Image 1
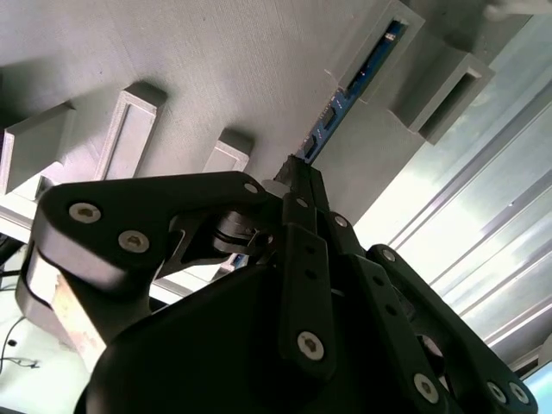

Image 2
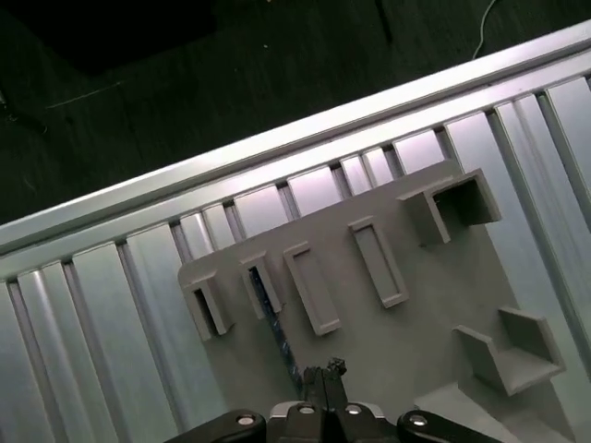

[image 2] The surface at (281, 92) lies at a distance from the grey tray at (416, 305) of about 935 millimeters.
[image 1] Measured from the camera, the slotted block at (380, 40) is 124 millimeters away.
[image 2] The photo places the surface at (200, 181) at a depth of 259 millimeters.
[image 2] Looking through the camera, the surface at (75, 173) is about 1055 millimeters away.
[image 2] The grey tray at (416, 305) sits 245 millimeters from the camera.
